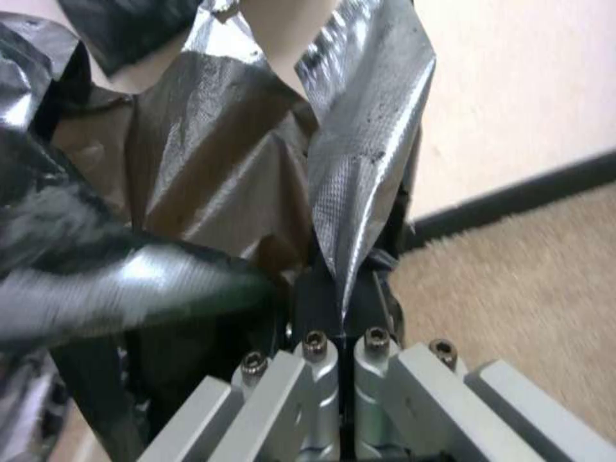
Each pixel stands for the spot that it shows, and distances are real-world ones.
The segment joining pixel (415,264) and pixel (32,378) has a length of 0.882 meters.
The range from the camera to pixel (415,264) is 0.581 meters.
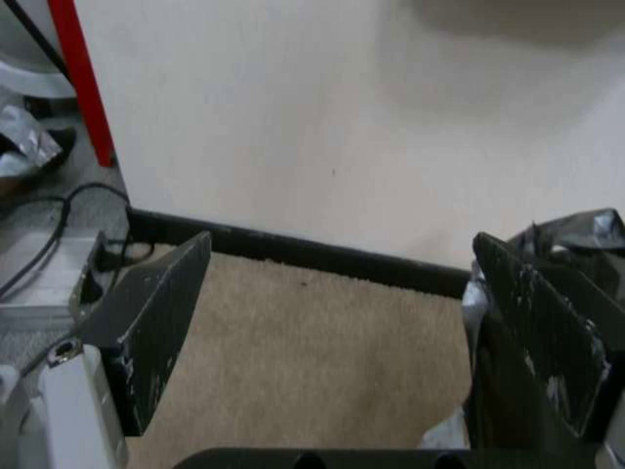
The segment joining pixel (254,205) and pixel (213,193) has a length of 0.072 meters.
The range from the camera to pixel (254,205) is 0.554 meters.
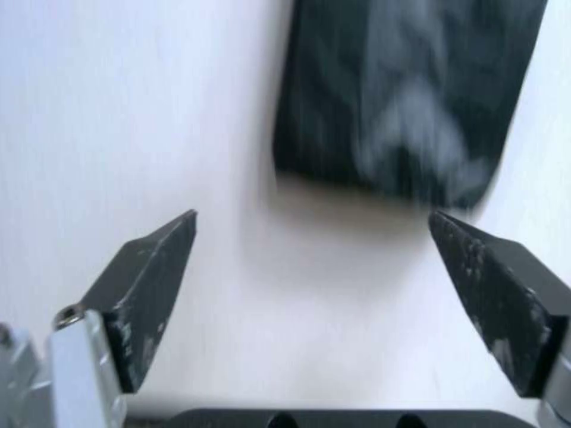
The segment joining pixel (433,140) and pixel (335,302) has a length of 0.237 meters.
The range from the camera to pixel (313,93) is 0.336 meters.
